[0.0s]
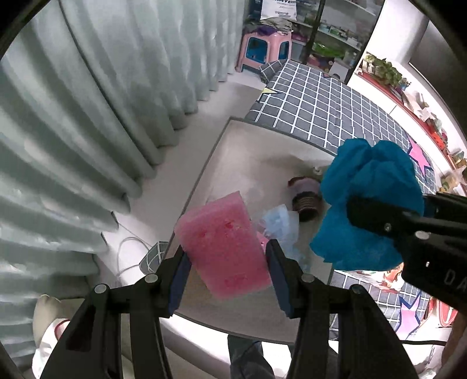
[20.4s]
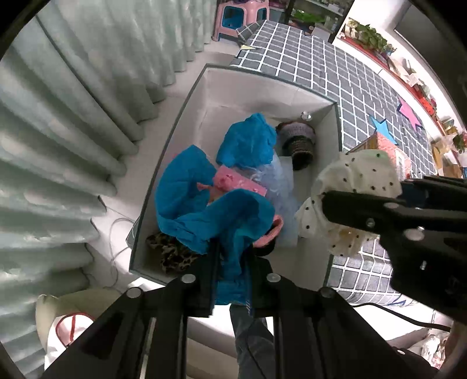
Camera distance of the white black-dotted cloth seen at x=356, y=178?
7.9 centimeters.
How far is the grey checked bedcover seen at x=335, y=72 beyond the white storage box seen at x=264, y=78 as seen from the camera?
13.7 centimeters.
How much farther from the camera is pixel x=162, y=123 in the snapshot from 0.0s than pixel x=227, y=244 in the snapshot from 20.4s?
69.6 centimeters.
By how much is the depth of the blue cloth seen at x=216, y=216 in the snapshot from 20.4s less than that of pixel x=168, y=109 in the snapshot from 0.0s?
71.6 centimeters.
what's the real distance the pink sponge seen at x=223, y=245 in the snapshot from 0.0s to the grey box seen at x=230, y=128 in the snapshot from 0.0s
22.6 centimeters.
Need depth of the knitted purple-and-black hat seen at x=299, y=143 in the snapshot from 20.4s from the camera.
23.6 centimeters.
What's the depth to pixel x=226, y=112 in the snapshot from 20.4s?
29.4 centimeters.
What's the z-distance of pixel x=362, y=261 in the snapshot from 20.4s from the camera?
25.4 centimeters.
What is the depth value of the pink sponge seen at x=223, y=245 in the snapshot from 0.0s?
10.4 centimeters.
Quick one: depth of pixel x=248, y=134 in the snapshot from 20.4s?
22.1 centimeters.
